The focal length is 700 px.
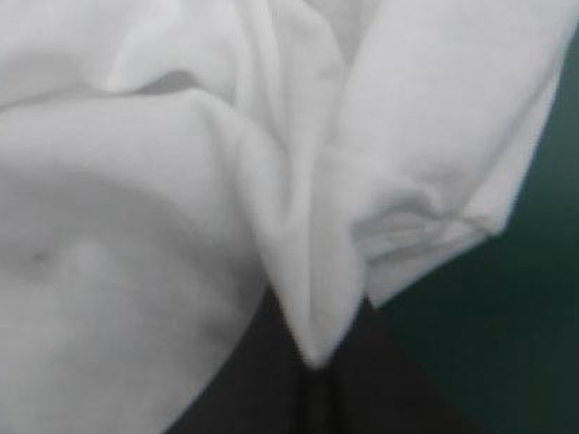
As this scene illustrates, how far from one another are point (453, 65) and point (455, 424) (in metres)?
0.06

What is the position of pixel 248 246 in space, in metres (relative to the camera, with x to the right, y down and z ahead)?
(-0.007, 0.005, 0.122)

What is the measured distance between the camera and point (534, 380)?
0.437 ft

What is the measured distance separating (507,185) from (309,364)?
47 millimetres

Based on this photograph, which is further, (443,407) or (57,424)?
(57,424)

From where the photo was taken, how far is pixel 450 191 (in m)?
0.11

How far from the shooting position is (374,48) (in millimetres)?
109

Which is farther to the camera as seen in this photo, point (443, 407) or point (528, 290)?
point (528, 290)

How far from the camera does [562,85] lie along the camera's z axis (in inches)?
4.66

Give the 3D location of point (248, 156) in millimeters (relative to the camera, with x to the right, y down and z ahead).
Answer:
(-7, -10, 116)

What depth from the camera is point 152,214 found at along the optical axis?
125 millimetres

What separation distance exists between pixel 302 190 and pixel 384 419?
4.2 centimetres

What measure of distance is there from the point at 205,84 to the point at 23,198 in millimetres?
40

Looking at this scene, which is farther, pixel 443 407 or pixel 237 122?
pixel 237 122

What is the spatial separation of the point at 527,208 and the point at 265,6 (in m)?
0.06

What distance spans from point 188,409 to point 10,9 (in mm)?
81

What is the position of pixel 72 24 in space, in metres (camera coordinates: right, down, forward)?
(-0.038, -0.034, 0.122)

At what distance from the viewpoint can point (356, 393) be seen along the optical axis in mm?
85

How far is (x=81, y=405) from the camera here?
0.444 feet

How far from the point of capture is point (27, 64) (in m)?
0.12

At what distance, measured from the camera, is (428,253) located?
121 millimetres
